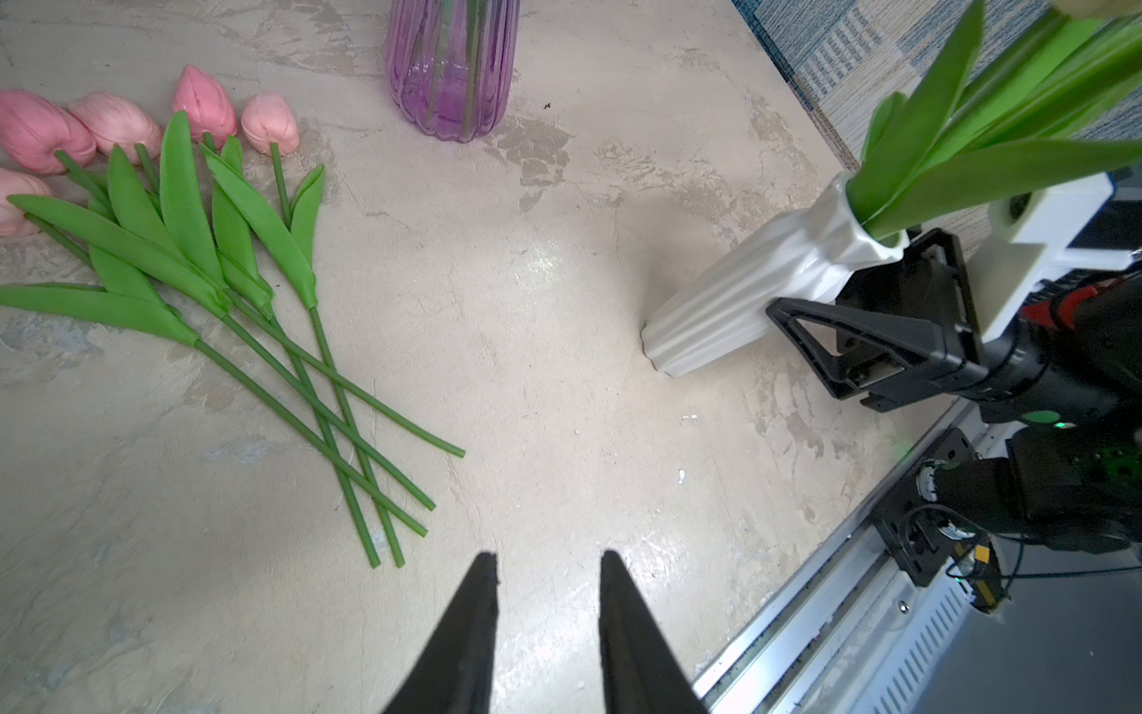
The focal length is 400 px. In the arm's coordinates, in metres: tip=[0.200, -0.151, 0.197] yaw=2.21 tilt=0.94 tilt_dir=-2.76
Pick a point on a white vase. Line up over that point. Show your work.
White vase: at (803, 254)
Going straight down, the gripper lands at: (457, 553)
Offset right in the image ~ 0.156 m
Offset up in the image ~ 0.142 m
Image right, in the arm's axes = (cos(yaw), sin(yaw)) = (cos(2.21), sin(2.21)) = (-0.597, 0.803)
Image up, in the arm's axes = (-sin(yaw), cos(yaw)) = (-0.803, -0.597)
Move = offset right * image right + offset up * image up = 0.156 * (-0.597, 0.803) + 0.142 * (-0.803, -0.597) = (-0.207, 0.040) m
New position = tip + move = (0.200, -0.151) + (-0.207, 0.040) = (-0.007, -0.111) m
Distance to move = sqrt((-0.207)**2 + 0.040**2) = 0.211 m
Already lined up (within 0.02 m)? 0.211 >= 0.02, so no
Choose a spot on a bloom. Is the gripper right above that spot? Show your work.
Bloom: at (200, 95)
Going straight down, the gripper lands at: (457, 553)
Offset right in the image ~ -0.198 m
Offset up in the image ~ 0.260 m
Image right, in the arm's axes = (cos(yaw), sin(yaw)) = (cos(2.21), sin(2.21)) = (-0.597, 0.803)
Image up, in the arm's axes = (-sin(yaw), cos(yaw)) = (-0.803, -0.597)
Move = offset right * image right + offset up * image up = -0.198 * (-0.597, 0.803) + 0.260 * (-0.803, -0.597) = (-0.091, -0.314) m
New position = tip + move = (0.200, -0.151) + (-0.091, -0.314) = (0.109, -0.465) m
Distance to move = sqrt((-0.091)**2 + (-0.314)**2) = 0.327 m
Lined up (within 0.02 m)? 0.327 >= 0.02, so no
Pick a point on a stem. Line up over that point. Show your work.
Stem: at (204, 348)
Going straight down, the gripper lands at: (457, 553)
Offset right in the image ~ -0.161 m
Offset up in the image ~ 0.106 m
Image right, in the arm's axes = (cos(yaw), sin(yaw)) = (cos(2.21), sin(2.21)) = (-0.597, 0.803)
Image up, in the arm's axes = (-sin(yaw), cos(yaw)) = (-0.803, -0.597)
Move = offset right * image right + offset up * image up = -0.161 * (-0.597, 0.803) + 0.106 * (-0.803, -0.597) = (0.011, -0.193) m
New position = tip + move = (0.200, -0.151) + (0.011, -0.193) = (0.211, -0.344) m
Distance to move = sqrt(0.011**2 + (-0.193)**2) = 0.193 m
Already lined up (within 0.02 m)? 0.193 >= 0.02, so no
